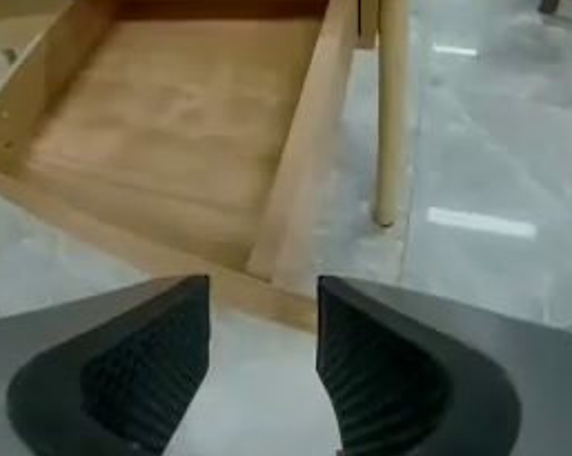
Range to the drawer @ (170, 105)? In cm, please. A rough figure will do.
Looks like 29 centimetres.
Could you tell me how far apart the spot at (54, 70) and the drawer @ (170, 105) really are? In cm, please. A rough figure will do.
About 17 centimetres.
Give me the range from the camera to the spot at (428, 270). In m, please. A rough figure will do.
The spot at (428, 270) sits about 0.52 metres away.
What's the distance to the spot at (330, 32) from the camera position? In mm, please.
Maybe 202 millimetres.
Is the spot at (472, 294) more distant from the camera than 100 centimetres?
No
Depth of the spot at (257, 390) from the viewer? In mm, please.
About 468 millimetres from the camera.
